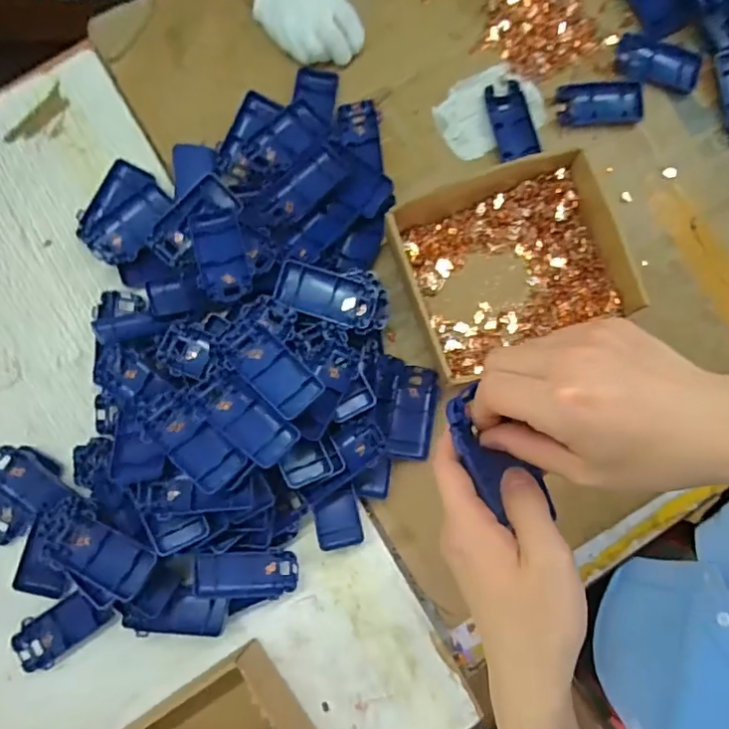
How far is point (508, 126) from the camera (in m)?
0.632
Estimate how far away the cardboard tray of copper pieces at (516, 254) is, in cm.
59.7
